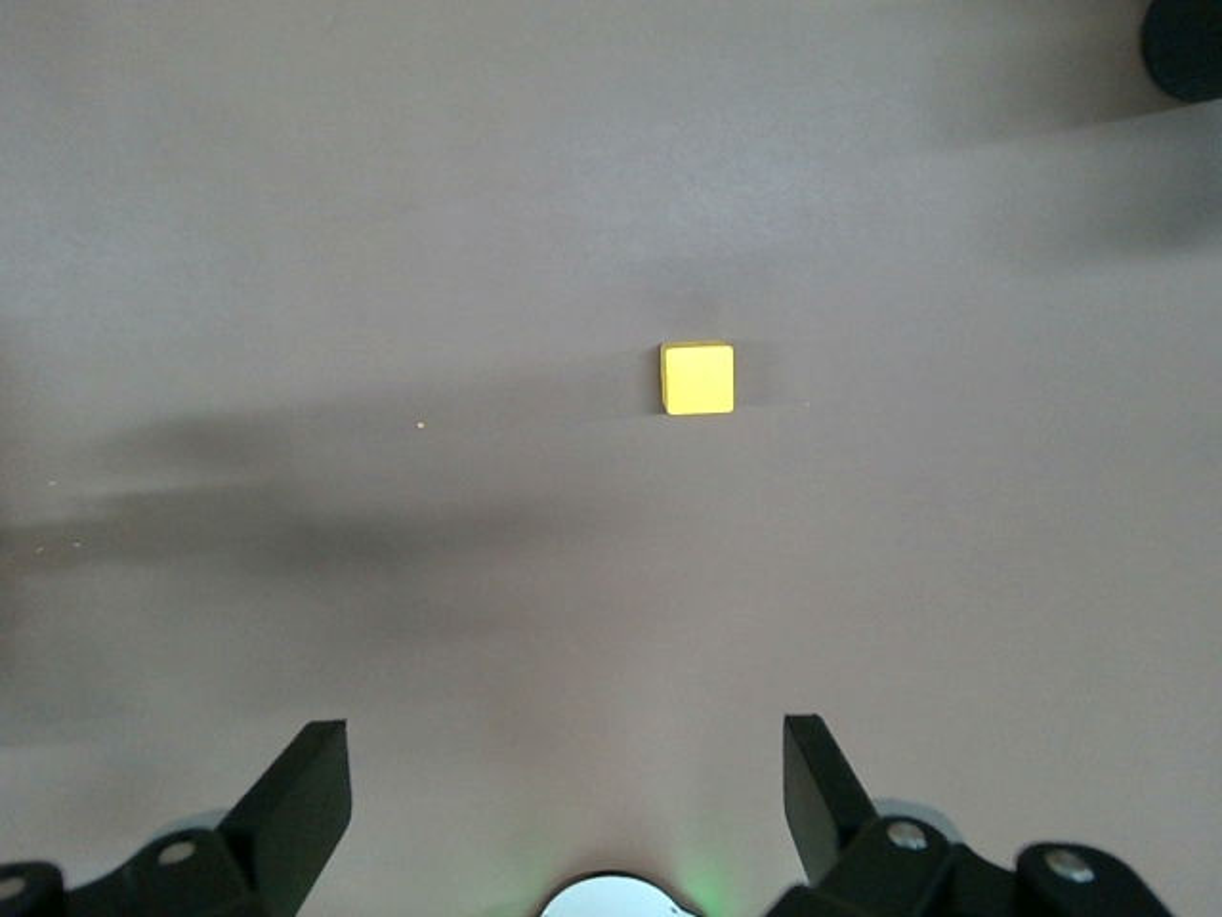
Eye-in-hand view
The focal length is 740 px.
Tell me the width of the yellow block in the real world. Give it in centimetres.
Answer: 5.5
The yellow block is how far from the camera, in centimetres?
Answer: 54.5
